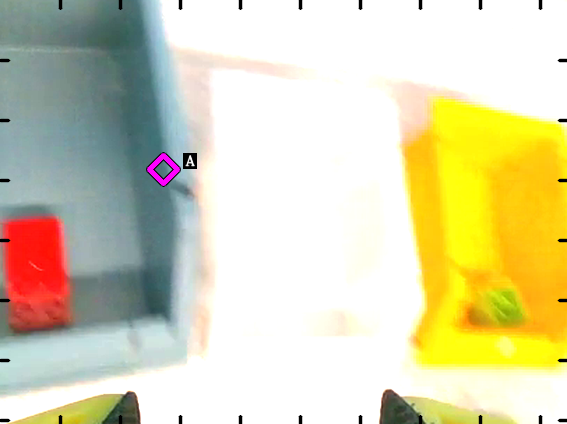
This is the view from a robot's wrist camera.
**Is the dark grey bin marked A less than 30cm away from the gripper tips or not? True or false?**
true

